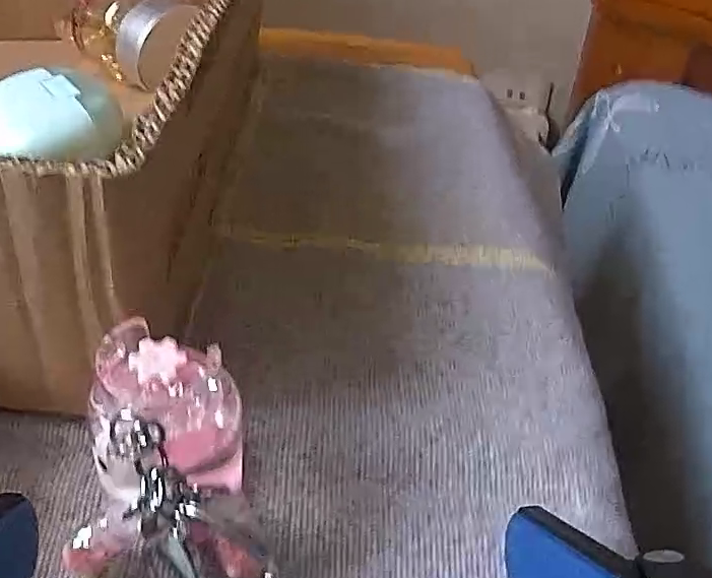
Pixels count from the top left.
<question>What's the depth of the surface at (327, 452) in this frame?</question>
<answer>192 millimetres</answer>
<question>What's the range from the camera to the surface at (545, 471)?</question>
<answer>195 millimetres</answer>
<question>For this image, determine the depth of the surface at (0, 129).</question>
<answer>232 millimetres</answer>
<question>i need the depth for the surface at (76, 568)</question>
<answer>151 millimetres</answer>
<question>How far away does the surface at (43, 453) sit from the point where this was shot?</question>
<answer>177 millimetres</answer>
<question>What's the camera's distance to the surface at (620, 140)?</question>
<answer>610 millimetres</answer>
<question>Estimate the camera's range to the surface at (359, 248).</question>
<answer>260 millimetres</answer>
